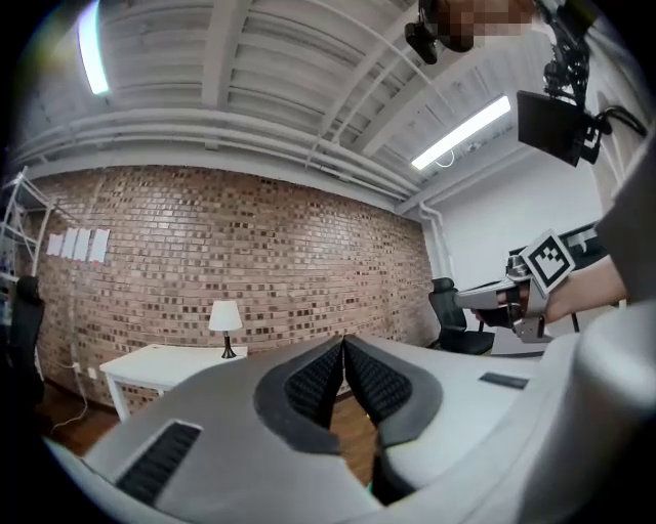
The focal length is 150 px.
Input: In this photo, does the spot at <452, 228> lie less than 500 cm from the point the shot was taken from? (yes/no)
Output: Yes
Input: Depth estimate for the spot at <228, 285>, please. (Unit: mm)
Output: Approx. 1043 mm
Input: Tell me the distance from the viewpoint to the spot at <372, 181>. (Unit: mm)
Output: Approx. 2157 mm
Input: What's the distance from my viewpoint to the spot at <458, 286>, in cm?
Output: Approx. 201.8 cm
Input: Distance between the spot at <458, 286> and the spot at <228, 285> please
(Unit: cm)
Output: Approx. 294.2 cm
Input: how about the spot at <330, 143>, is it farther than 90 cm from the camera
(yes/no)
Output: Yes
